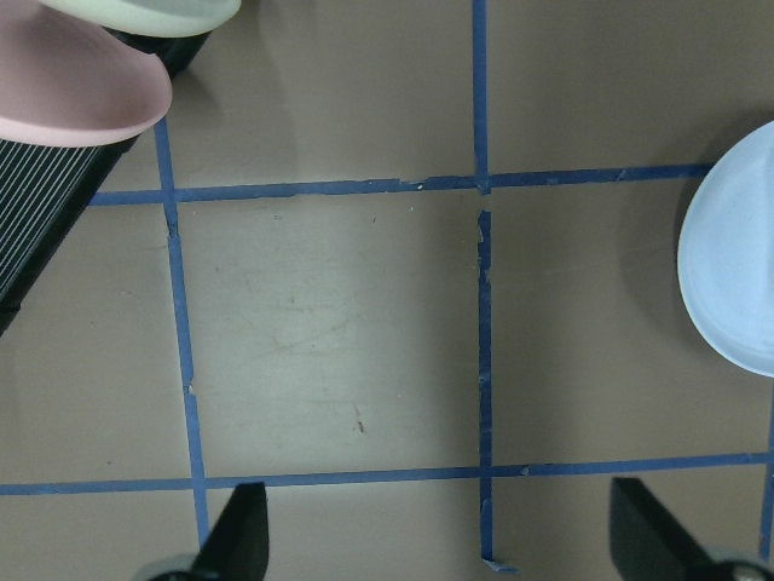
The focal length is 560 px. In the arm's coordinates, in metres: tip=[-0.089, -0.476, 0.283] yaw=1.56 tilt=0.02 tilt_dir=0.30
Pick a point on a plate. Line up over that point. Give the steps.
Plate: at (727, 235)
Going straight down, the gripper lands at: (406, 317)
Error right in the picture ≈ 0.247 m
Error up in the picture ≈ 0.060 m
Picture right, in the arm's axes = (cos(yaw), sin(yaw)) = (cos(1.56), sin(1.56)) = (0.011, 1.000)
Picture up, in the arm's axes = (-sin(yaw), cos(yaw)) = (-1.000, 0.011)
Move = error right · picture right + error up · picture up = 0.247 · (0.011, 1.000) + 0.060 · (-1.000, 0.011) = (-0.057, 0.248) m
Target = tip + move = (-0.089, -0.476) + (-0.057, 0.248) = (-0.146, -0.228) m
Distance to move = √((-0.057)² + 0.248²) = 0.254 m
Already lined up (within 0.02 m)? 0.254 ≥ 0.02, so no
